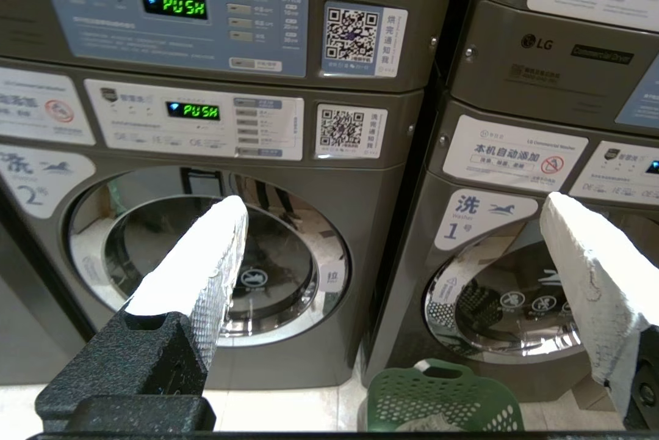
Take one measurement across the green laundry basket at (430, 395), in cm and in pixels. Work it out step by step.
True span ~ 37.3 cm
Edges: (368, 395), (512, 395)
Span in pixels = 512 - 368 = 144 px
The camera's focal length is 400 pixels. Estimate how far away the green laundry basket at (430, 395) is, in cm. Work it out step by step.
Distance from the camera = focal length * true span / span in pixels = 400 * 37.3 / 144 = 103.6 cm
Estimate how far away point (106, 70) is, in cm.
50.6
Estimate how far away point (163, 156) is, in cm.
60.1
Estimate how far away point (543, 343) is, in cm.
102.0
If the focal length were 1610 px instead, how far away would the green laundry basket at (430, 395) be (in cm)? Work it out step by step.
Distance from the camera = focal length * true span / span in pixels = 1610 * 37.3 / 144 = 417.0 cm
